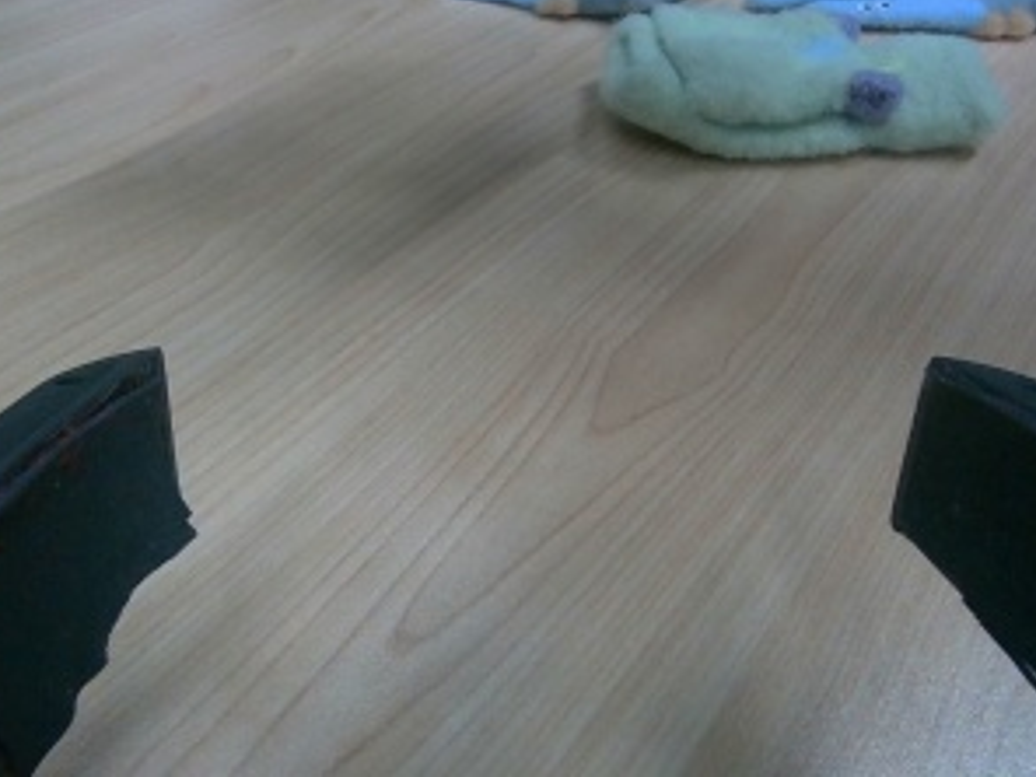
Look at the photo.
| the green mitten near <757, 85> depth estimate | 22.2 cm |
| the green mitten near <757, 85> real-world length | 11.6 cm |
